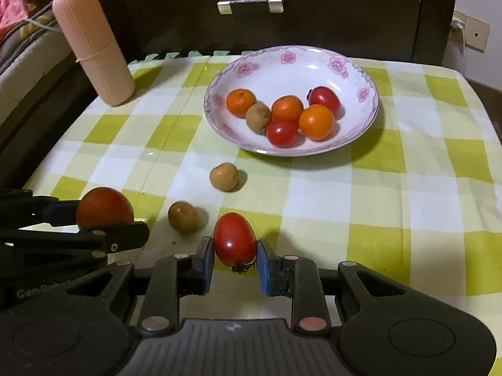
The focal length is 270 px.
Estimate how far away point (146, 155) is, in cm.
29.0
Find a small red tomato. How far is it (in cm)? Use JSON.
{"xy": [235, 237], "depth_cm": 13.8}
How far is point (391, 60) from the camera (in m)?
0.298
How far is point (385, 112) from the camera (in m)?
0.257
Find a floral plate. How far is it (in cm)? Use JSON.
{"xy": [357, 76], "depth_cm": 26.1}
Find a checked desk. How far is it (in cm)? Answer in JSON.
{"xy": [393, 191], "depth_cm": 20.7}
